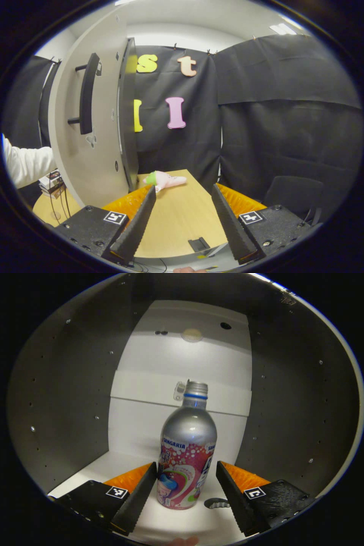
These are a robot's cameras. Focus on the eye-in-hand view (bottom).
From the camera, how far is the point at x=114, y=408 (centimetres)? 26.1 cm.
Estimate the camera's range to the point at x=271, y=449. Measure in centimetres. 15.5 cm.
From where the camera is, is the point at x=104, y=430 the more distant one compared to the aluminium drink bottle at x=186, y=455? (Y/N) Y.
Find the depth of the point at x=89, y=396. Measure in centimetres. 17.8 cm.
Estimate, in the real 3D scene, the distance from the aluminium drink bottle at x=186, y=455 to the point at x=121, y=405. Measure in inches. 8.8 in.
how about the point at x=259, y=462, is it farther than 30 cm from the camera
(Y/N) N.
